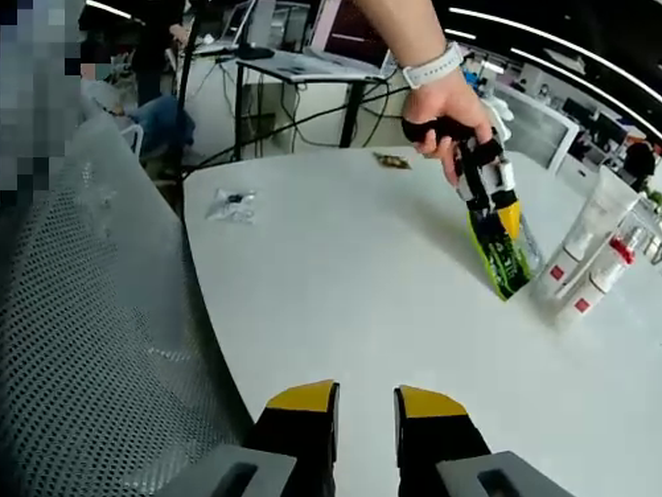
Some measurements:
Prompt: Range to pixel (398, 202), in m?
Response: Pixel (398, 202) has a depth from the camera of 0.387 m.

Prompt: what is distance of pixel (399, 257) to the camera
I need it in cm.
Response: The distance between the lens and pixel (399, 257) is 30.1 cm.

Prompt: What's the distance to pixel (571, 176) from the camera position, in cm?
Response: Pixel (571, 176) sits 150.0 cm from the camera.

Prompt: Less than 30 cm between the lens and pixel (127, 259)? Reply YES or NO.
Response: YES

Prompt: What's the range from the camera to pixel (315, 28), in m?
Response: The range from the camera to pixel (315, 28) is 0.664 m.

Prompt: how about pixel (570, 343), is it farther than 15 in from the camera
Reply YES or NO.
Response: NO

